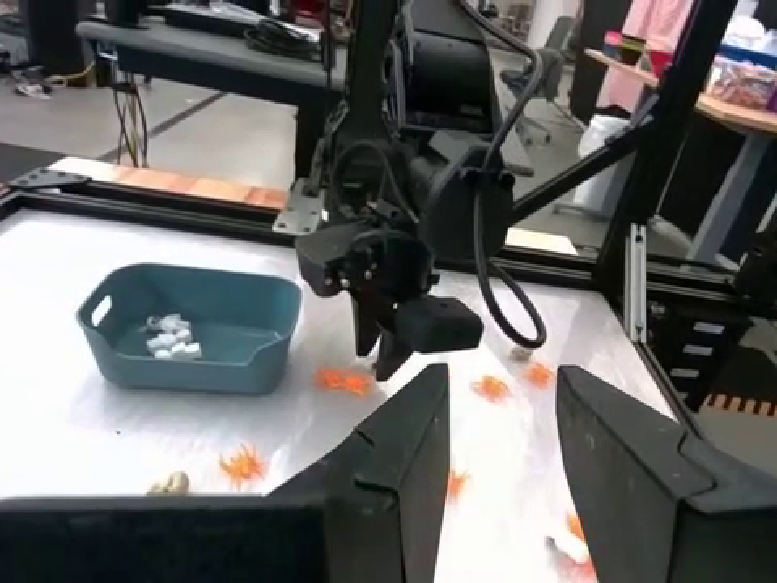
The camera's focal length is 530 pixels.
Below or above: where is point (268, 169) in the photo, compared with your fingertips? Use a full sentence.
Point (268, 169) appears above the fingertips in the photo.

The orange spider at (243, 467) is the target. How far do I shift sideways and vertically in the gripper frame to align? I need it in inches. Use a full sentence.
The sideways and vertical offset from the gripper's axis to the orange spider at (243, 467) is 6.4 in to the left and 7.2 in down.

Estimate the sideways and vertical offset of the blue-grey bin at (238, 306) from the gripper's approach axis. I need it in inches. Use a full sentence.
The alignment correction needed for the blue-grey bin at (238, 306) in the gripper's frame is 8.3 in to the left and 4.6 in down.

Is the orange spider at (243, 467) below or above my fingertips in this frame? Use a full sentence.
The orange spider at (243, 467) appears below the fingertips in the frame.

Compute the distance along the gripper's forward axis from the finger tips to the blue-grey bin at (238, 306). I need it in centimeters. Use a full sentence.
Only counting the approach direction, the blue-grey bin at (238, 306) is forward of the fingertip plane by 34.8 cm.

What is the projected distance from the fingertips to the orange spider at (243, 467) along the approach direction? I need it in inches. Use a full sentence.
Moving straight along its axis, the tool tip reaches the level of the orange spider at (243, 467) after 8.1 in.

